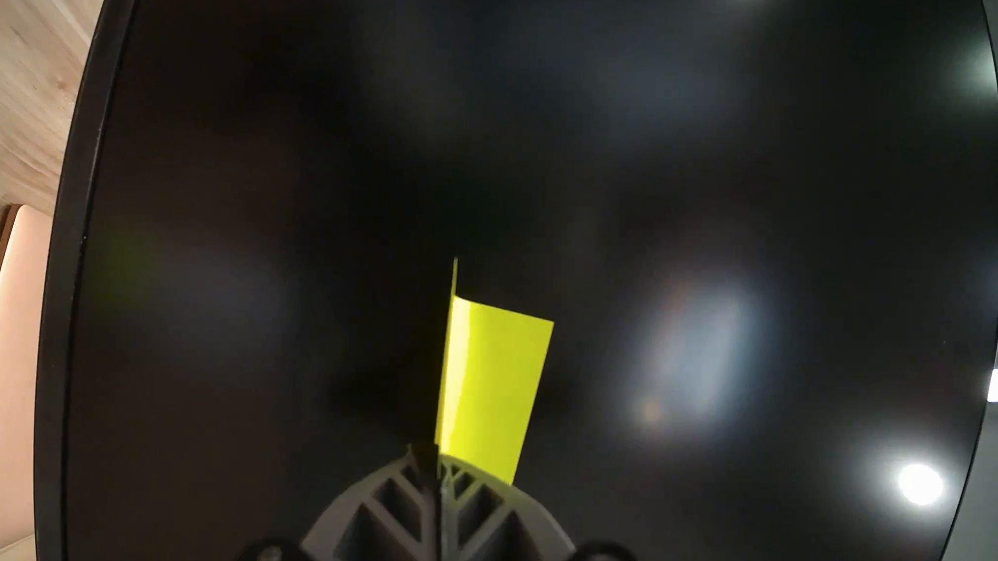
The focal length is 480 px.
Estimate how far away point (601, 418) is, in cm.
14.8
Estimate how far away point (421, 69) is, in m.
0.143
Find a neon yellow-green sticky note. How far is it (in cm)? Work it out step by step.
Pixel: (496, 349)
Opposite edges: (443, 371), (535, 395)
Span in pixels = √((535 − 443)² + (395 − 371)²) = 95 px
Actual span ≈ 3.0 cm
Depth = focal length × actual span / span in pixels = 480 × 3.0 / 95 = 15.2 cm
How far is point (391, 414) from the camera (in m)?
0.149
